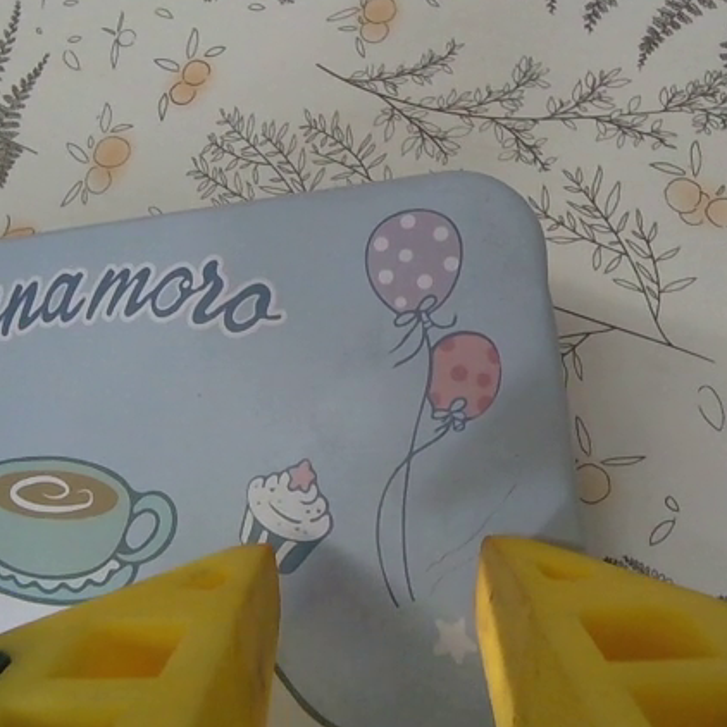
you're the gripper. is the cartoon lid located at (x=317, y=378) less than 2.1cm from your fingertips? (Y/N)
N
